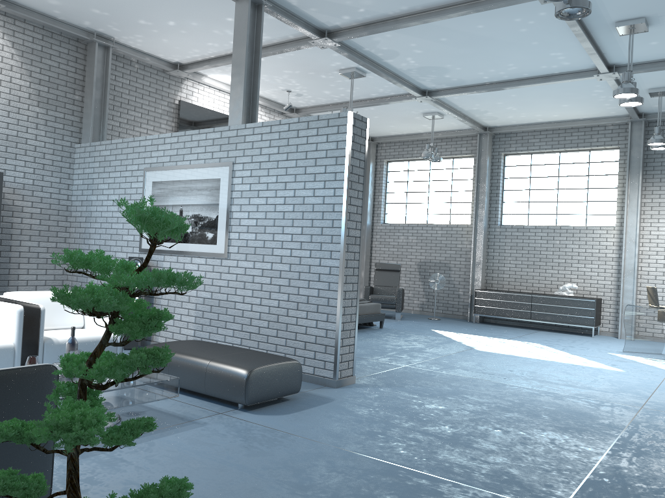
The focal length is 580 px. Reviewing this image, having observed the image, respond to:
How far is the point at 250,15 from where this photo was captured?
620 cm

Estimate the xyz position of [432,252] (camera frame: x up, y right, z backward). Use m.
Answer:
(-0.08, 2.20, -12.65)

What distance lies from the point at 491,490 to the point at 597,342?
294 inches

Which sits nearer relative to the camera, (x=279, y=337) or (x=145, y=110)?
(x=279, y=337)

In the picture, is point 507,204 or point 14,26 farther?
point 507,204

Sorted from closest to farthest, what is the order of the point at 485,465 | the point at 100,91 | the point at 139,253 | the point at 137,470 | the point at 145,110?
the point at 137,470 → the point at 485,465 → the point at 139,253 → the point at 100,91 → the point at 145,110

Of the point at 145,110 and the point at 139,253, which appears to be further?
the point at 145,110

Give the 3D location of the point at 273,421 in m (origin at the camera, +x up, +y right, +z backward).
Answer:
(-1.21, -0.41, -4.05)

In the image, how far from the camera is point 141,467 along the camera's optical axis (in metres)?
3.07

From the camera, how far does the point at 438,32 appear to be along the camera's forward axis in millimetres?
7076

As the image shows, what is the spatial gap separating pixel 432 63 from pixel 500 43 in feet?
3.67

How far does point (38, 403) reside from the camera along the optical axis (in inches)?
94.6

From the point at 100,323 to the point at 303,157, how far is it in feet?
8.02

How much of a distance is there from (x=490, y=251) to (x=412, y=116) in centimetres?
321

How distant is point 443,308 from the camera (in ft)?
40.8

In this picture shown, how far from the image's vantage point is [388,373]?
5948 millimetres

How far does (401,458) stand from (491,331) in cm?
730

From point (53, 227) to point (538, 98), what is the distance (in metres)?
7.73

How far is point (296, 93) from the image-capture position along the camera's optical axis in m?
10.1

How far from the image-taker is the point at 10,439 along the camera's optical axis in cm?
160

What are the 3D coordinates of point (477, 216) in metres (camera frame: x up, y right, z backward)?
(0.68, 2.99, -11.86)

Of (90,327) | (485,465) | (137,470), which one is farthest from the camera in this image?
(90,327)

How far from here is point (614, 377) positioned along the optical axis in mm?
6440
